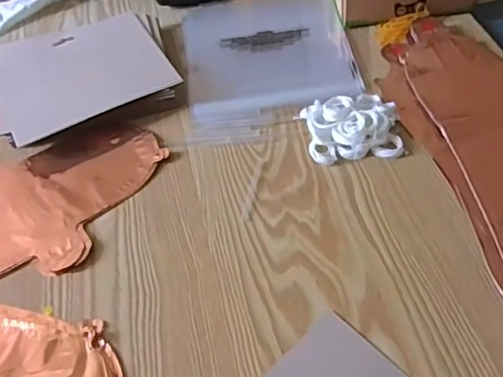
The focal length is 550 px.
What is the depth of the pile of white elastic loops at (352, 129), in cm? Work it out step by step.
Edge pixels: (299, 117), (397, 117)
Real size ≈ 10.5 cm
Size in pixels = 397 - 299 = 98 px
Depth = focal length * real size / size in pixels = 550 * 10.5 / 98 = 58.9 cm
